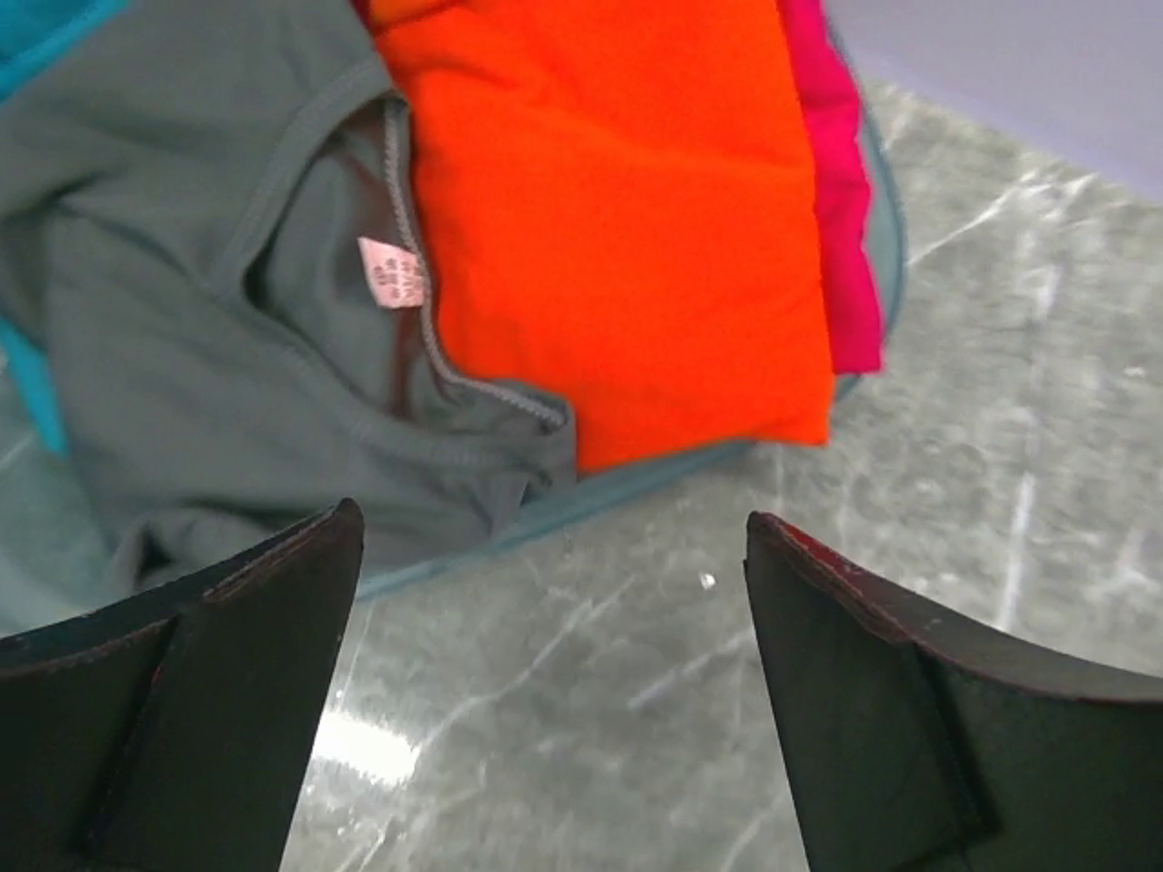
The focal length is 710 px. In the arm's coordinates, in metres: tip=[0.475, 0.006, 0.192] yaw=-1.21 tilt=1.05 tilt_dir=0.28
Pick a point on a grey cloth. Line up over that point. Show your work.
Grey cloth: pixel (200, 164)
Where the gripper would land: (516, 541)
Gap right in the picture: about -0.117 m
Gap up in the picture: about 0.128 m
Picture right, in the arm's axes = (cos(yaw), sin(yaw)) = (cos(-1.21), sin(-1.21)) = (0.353, -0.936)
Picture up, in the arm's axes = (-sin(yaw), cos(yaw)) = (0.936, 0.353)
Move = gap right * picture right + gap up * picture up = -0.117 * (0.353, -0.936) + 0.128 * (0.936, 0.353) = (0.079, 0.155) m
Target = tip + move = (0.475, 0.006) + (0.079, 0.155) = (0.554, 0.161) m
Distance to move = sqrt(0.079^2 + 0.155^2) = 0.174 m
Already lined up (within 0.02 m)? 0.174 >= 0.02, so no
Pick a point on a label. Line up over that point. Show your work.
Label: pixel (393, 271)
Where the gripper would land: (516, 541)
Gap right in the picture: about -0.049 m
Gap up in the picture: about 0.093 m
Picture right, in the arm's axes = (cos(yaw), sin(yaw)) = (cos(-1.21), sin(-1.21)) = (0.353, -0.936)
Picture up, in the arm's axes = (-sin(yaw), cos(yaw)) = (0.936, 0.353)
Move = gap right * picture right + gap up * picture up = -0.049 * (0.353, -0.936) + 0.093 * (0.936, 0.353) = (0.070, 0.079) m
Target = tip + move = (0.475, 0.006) + (0.070, 0.079) = (0.545, 0.085) m
Distance to move = sqrt(0.070^2 + 0.079^2) = 0.106 m
Already lined up (within 0.02 m)? 0.106 >= 0.02, so no
